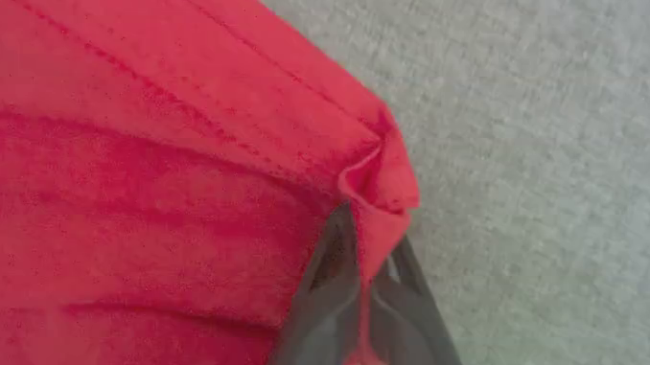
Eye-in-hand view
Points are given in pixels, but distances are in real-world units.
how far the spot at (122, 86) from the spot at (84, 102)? 0.007 metres
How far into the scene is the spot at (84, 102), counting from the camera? 0.084 metres
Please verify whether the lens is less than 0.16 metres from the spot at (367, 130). yes
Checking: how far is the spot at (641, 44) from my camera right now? 0.101 metres
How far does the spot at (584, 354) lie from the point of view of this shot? 0.105 metres
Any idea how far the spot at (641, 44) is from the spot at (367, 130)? 0.066 metres
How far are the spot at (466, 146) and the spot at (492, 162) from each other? 0.007 metres
